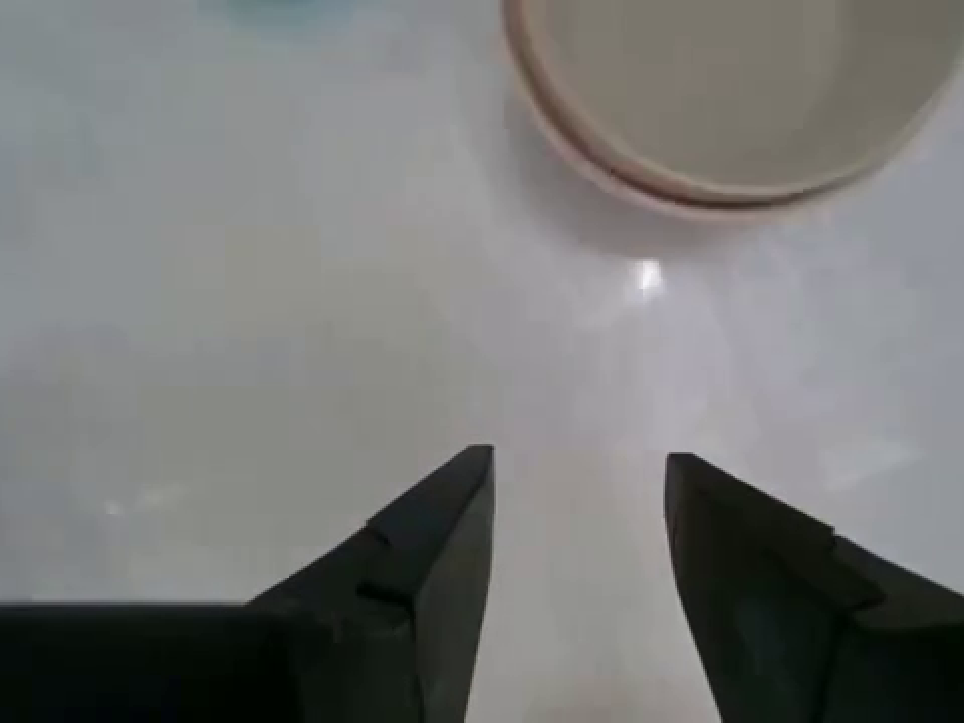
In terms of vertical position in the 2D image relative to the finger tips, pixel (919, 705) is further down.
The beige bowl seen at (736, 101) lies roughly 23.3 centimetres from the fingertips.
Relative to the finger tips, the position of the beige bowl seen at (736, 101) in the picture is higher.
